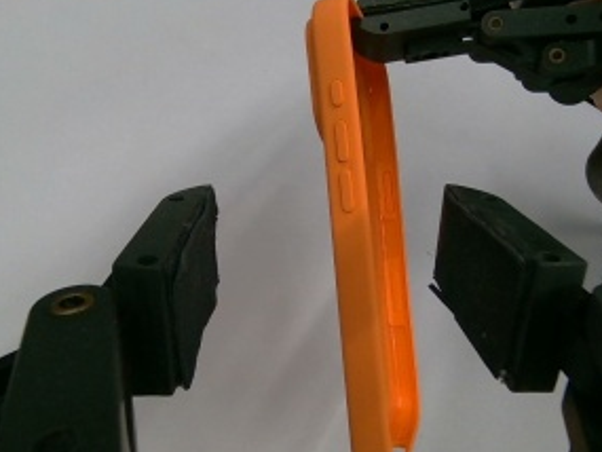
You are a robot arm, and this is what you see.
Estimate how far from the lens pixel column 436, row 163 is. A rough figure will do. Answer: Its depth is about 35 centimetres.
Report the depth value at pixel column 364, row 400. A rough figure will do. Answer: 13 centimetres from the camera.
Can you tell me which is farther away, pixel column 292, row 239 or pixel column 362, row 368? Answer: Pixel column 292, row 239, I'd say.
Depth-wise, which is further back, pixel column 182, row 349 or pixel column 463, row 444? Answer: Pixel column 463, row 444.
Tell me the distance from the viewpoint to pixel column 415, row 319. A rough figure will do. Answer: It's about 27 centimetres away.
What's the distance between pixel column 292, row 239 and pixel column 436, row 163? A rough figure will do. Answer: Around 14 centimetres, point to point.
Calculate the distance from pixel column 463, row 444 to pixel column 362, row 368. A rough figure will do. Answer: Estimated: 15 centimetres.
